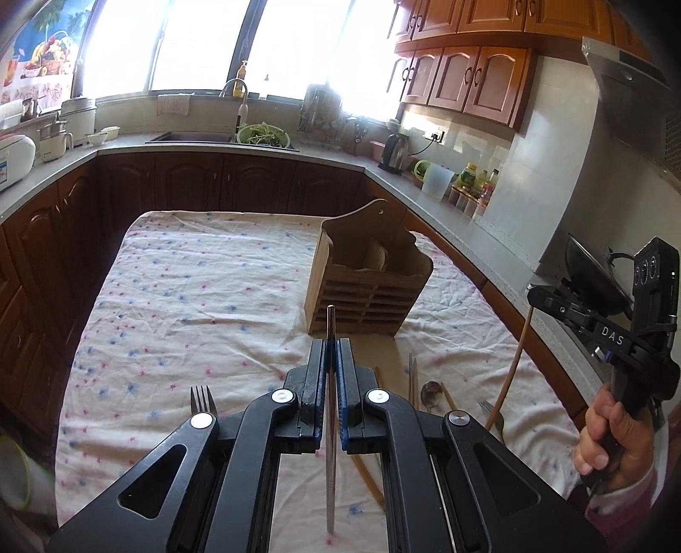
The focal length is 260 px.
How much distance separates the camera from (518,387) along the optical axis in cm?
35.4

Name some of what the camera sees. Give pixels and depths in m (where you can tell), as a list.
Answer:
- metal chopstick (330, 426)
- flowered tablecloth (192, 298): 0.354 m
- wooden chopstick (511, 370)
- slatted wooden utensil holder (368, 281): 0.322 m
- fork (202, 400): 0.232 m
- spoon (432, 394): 0.305 m

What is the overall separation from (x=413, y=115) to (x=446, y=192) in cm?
99.6

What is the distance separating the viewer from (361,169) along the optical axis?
1297mm

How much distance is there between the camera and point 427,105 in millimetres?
1165

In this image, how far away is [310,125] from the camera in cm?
141.6

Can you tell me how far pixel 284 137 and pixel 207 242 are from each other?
112.7 centimetres

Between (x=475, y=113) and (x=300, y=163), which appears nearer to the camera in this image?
(x=475, y=113)

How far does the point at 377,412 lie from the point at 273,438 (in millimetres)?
31

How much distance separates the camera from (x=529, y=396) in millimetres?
339

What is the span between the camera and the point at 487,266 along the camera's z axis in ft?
2.058

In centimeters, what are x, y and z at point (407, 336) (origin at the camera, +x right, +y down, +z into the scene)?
(13.0, 9.2, 40.8)

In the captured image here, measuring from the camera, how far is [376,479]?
0.696ft

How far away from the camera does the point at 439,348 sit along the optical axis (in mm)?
401

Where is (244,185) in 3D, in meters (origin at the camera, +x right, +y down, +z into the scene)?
(-0.409, -0.461, 1.193)

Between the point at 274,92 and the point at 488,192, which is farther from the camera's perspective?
the point at 274,92

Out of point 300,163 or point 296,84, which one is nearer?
point 300,163

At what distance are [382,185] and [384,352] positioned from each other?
0.958m
